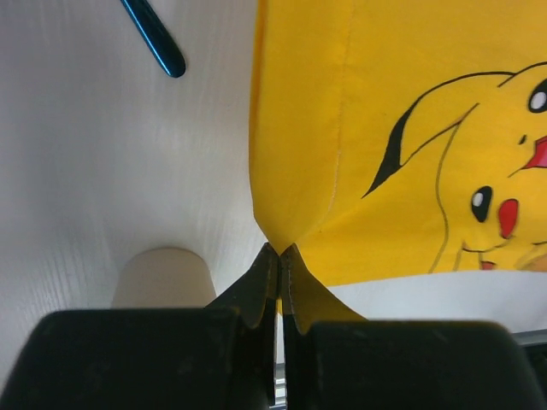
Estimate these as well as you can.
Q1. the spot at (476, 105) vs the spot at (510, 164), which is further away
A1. Of the two, the spot at (476, 105) and the spot at (510, 164), the farther is the spot at (510, 164).

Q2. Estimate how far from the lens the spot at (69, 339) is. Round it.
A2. Along the camera's viewing axis, the spot at (69, 339) is 3 cm out.

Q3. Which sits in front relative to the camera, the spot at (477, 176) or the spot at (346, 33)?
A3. The nearer to the camera, of the spot at (477, 176) and the spot at (346, 33), is the spot at (346, 33).

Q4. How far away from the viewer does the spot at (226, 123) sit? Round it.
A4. The distance between the lens and the spot at (226, 123) is 18 cm.

